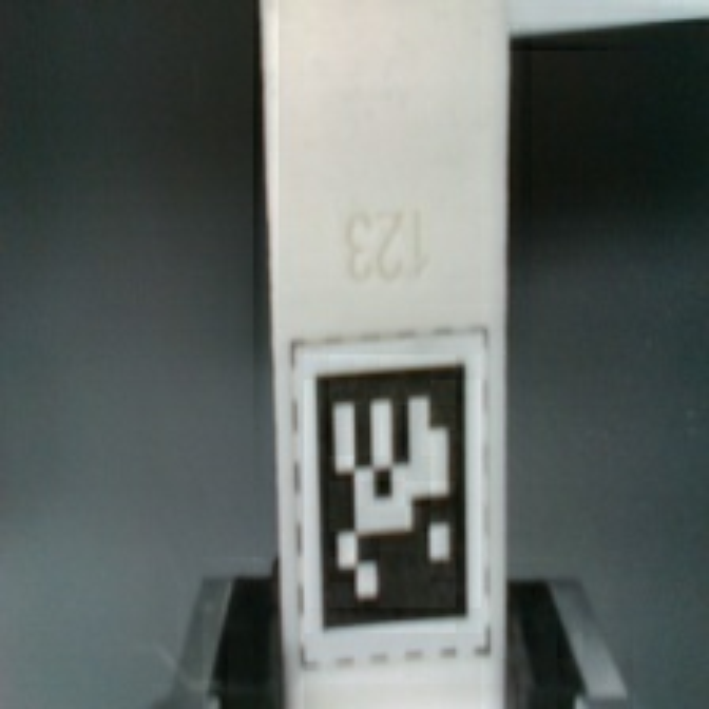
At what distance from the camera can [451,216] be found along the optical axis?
0.067 metres

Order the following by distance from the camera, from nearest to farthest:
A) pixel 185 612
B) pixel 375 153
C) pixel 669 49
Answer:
pixel 375 153
pixel 669 49
pixel 185 612

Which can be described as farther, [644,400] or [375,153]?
[644,400]

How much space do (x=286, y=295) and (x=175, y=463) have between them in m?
0.066

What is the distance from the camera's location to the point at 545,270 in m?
0.113

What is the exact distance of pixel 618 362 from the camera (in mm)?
116

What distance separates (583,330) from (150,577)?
0.109 m

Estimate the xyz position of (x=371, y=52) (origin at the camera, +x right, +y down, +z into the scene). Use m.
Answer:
(0.002, -0.022, 0.065)

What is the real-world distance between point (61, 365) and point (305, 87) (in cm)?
8.3

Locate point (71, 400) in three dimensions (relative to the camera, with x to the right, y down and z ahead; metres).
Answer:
(-0.067, 0.007, 0.117)

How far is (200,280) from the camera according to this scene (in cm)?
11.3

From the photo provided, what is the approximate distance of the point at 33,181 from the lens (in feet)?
0.360

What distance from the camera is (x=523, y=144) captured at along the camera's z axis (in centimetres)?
10.9

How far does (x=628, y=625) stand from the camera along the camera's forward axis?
127 mm

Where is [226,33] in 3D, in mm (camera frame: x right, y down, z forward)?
(-28, -37, 105)

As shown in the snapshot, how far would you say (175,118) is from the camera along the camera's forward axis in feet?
0.354

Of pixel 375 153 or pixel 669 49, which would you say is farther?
pixel 669 49

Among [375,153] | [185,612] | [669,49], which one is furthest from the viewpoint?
[185,612]

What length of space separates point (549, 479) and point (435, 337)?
6.6 cm

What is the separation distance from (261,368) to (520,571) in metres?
0.070

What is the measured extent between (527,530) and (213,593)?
0.254 ft

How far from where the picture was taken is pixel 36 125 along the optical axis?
0.354 feet
